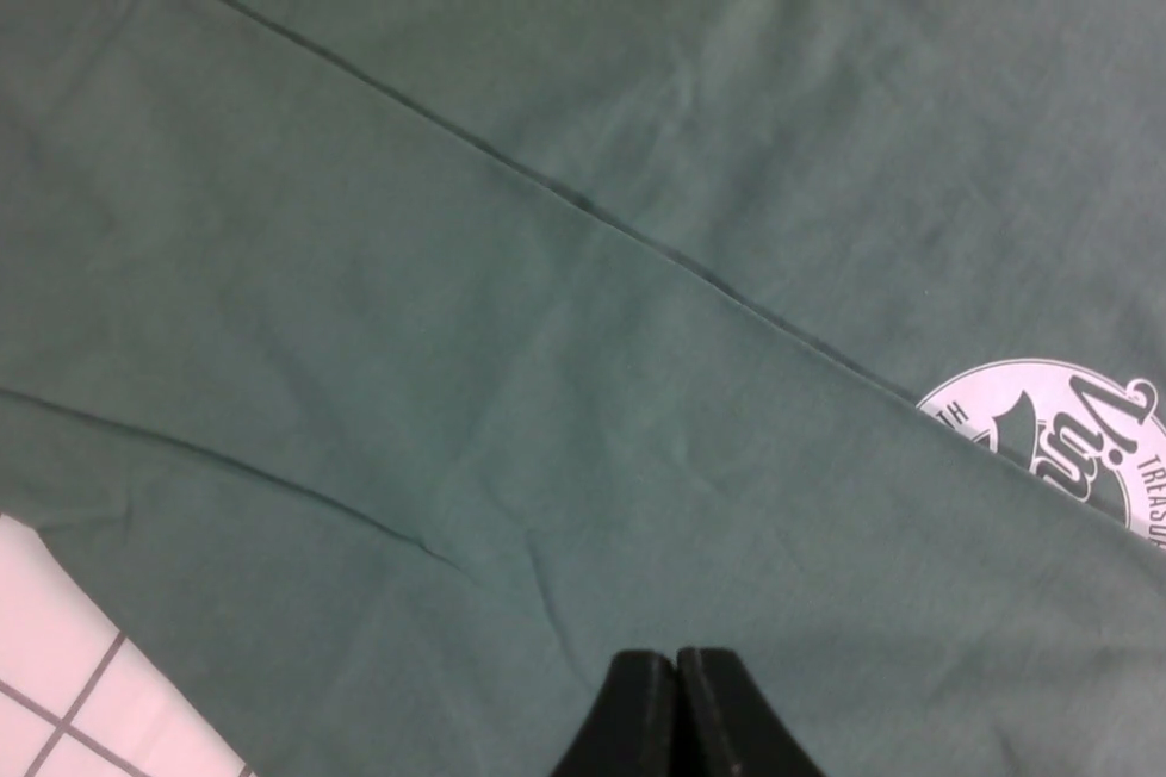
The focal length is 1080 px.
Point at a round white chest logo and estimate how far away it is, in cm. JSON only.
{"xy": [1064, 421], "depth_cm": 28.9}
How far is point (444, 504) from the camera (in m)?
0.288
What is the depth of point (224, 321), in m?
0.297
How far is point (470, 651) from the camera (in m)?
0.284
